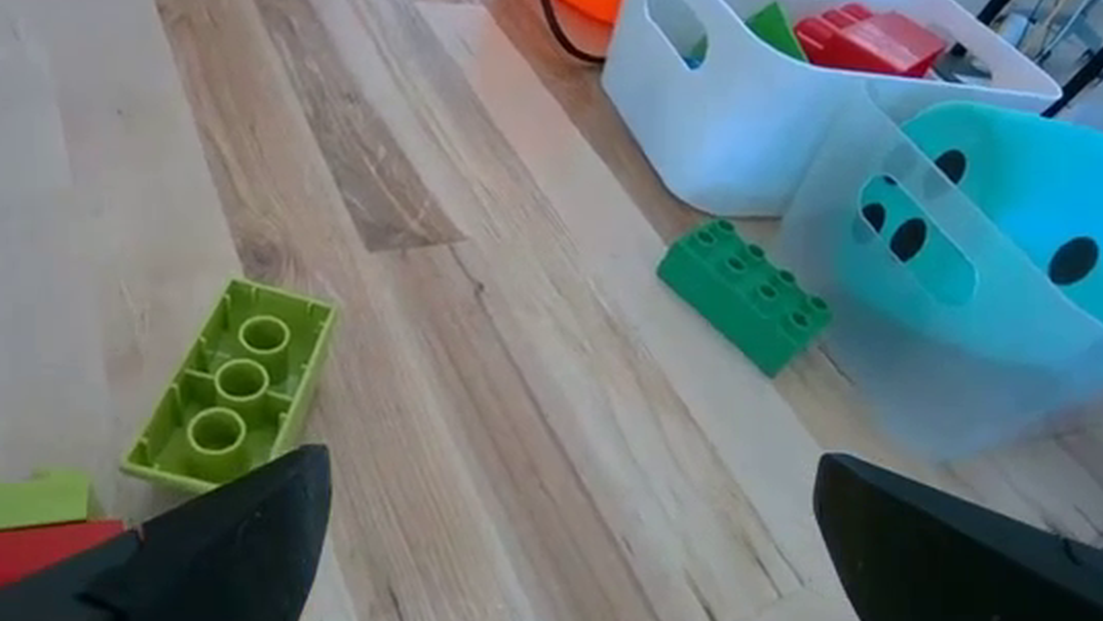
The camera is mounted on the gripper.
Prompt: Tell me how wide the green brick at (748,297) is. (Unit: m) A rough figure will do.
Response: 0.04 metres.

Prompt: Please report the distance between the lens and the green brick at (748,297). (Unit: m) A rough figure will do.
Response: 0.26 metres.

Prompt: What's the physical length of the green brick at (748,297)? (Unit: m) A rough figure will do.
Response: 0.06 metres.

